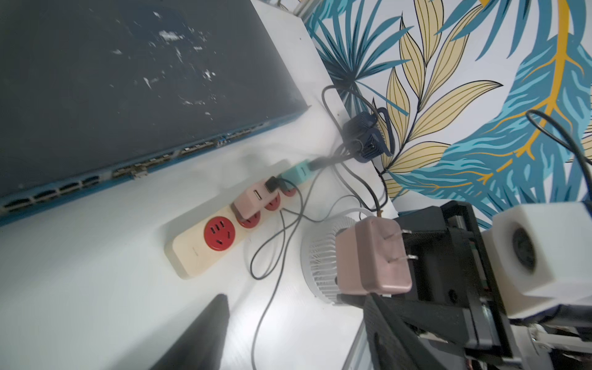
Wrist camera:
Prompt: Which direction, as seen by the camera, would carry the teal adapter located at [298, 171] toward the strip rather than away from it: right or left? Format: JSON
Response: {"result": "left"}

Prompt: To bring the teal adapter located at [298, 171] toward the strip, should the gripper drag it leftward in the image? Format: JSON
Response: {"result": "yes"}

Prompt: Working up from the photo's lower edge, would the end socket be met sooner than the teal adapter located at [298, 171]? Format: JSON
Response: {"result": "yes"}

